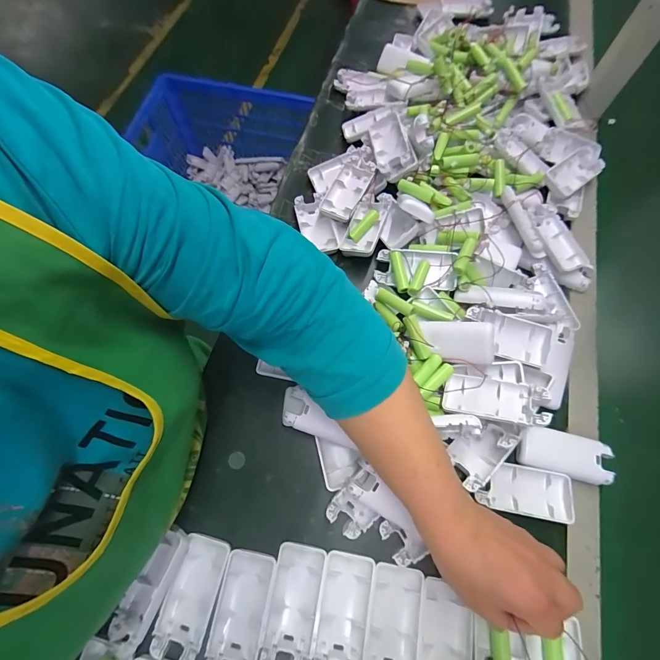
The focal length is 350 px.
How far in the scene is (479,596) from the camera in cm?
27.5

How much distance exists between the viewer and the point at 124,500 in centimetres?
21.9

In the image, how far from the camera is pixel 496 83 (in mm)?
520

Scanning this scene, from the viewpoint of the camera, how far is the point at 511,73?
0.512 metres

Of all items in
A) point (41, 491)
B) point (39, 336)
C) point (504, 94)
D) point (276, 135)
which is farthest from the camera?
point (276, 135)

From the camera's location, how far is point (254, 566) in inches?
13.05

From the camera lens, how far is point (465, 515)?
27.5 centimetres

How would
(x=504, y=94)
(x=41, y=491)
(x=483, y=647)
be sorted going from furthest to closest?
(x=504, y=94) > (x=483, y=647) > (x=41, y=491)

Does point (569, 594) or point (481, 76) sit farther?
point (481, 76)

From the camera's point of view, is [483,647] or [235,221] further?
[483,647]

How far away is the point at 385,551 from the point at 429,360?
0.191 meters

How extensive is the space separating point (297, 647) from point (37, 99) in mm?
435

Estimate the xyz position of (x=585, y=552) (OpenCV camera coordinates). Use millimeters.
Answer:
(253, 220, 346)

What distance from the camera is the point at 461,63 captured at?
1.813ft

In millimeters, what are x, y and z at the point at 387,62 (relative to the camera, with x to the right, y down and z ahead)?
(98, -456, 595)

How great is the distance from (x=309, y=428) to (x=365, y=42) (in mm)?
723

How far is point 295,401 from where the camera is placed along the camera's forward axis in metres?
0.367

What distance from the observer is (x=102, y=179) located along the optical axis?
187 millimetres

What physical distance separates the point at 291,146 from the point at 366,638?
137.0cm

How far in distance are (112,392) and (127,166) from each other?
13.6cm

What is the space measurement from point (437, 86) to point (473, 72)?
0.213 ft

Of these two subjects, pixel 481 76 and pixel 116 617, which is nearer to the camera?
pixel 116 617

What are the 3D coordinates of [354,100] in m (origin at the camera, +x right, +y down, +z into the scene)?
(0.041, -0.378, 0.574)
